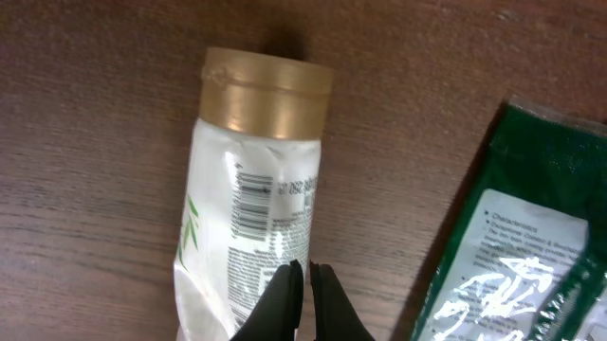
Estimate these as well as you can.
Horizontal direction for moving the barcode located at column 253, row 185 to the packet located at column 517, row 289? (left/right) Right
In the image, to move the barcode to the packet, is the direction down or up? Down
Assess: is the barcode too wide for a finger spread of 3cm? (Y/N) N
